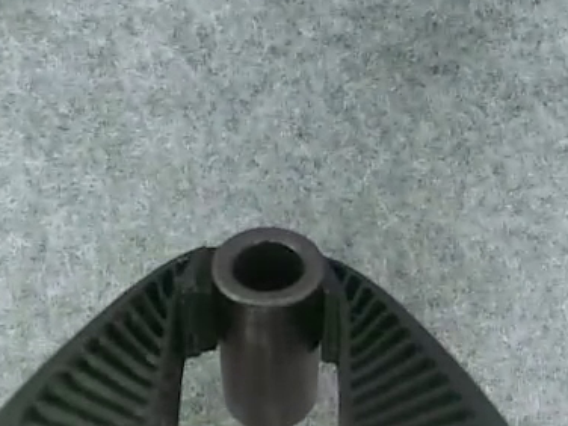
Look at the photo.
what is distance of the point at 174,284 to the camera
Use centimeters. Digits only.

12.4

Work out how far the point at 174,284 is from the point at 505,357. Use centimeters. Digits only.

17.9

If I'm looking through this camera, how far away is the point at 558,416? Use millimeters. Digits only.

266

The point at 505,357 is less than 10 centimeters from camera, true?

no

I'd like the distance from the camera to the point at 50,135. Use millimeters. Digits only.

247

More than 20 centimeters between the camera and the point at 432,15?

yes

